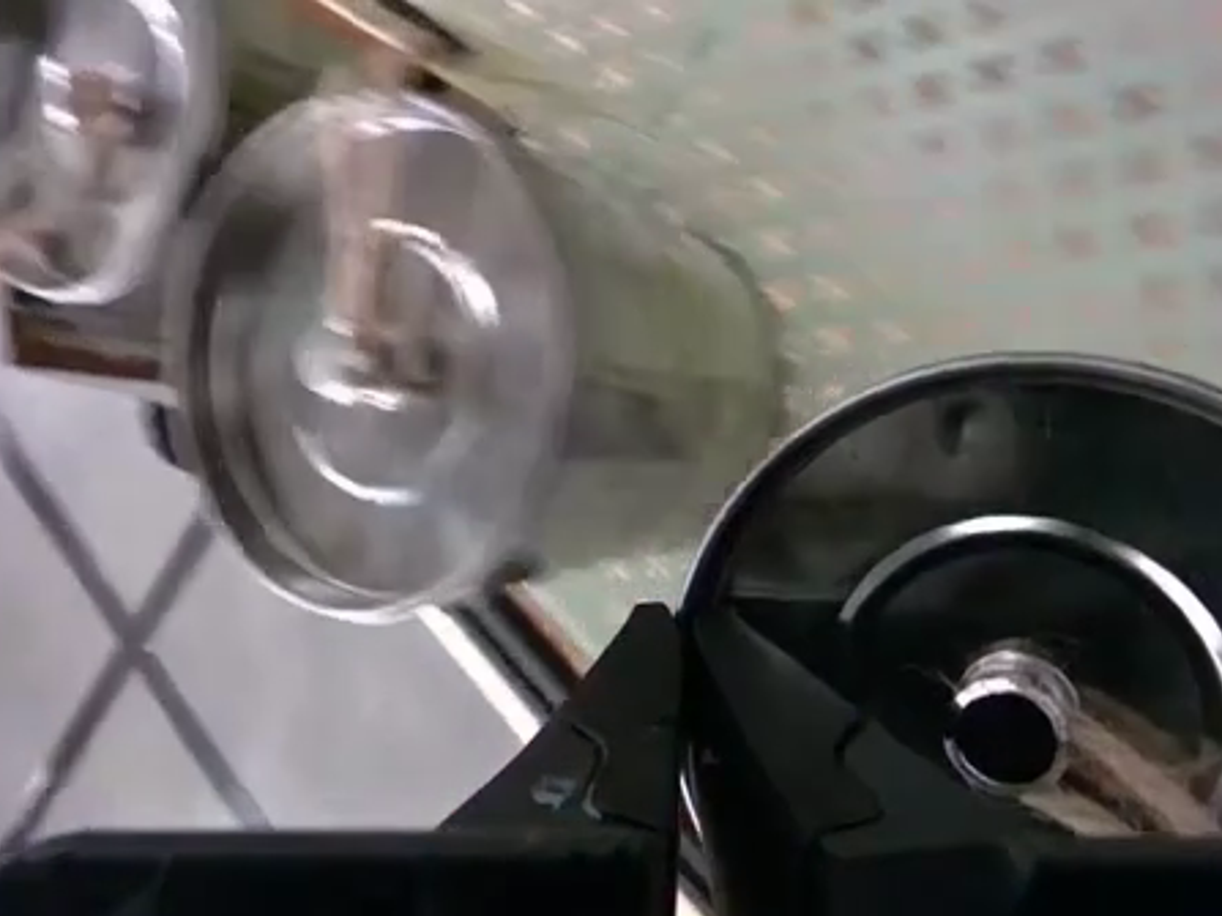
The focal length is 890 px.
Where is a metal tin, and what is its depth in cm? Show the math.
Pixel: (556, 460)
Edges: (399, 95), (522, 571)
Span in pixels = √((522 − 399)² + (571 − 95)²) = 492 px
Real span ≈ 6.8 cm
Depth = focal length × real span / span in pixels = 890 × 6.8 / 492 = 12.3 cm
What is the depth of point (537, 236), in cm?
11.5
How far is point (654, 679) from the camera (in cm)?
8.2
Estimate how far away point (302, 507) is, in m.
0.141
